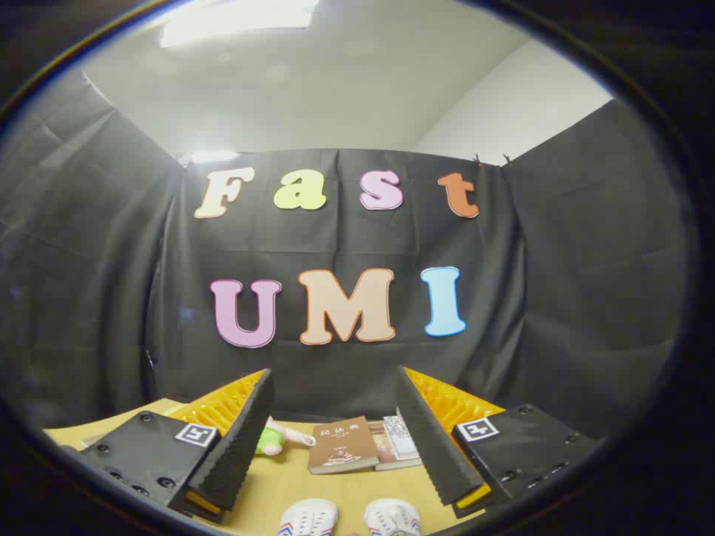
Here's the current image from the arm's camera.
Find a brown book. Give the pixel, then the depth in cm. (x=342, y=445), 46.8 cm
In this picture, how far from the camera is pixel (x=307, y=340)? Approx. 90.4 cm
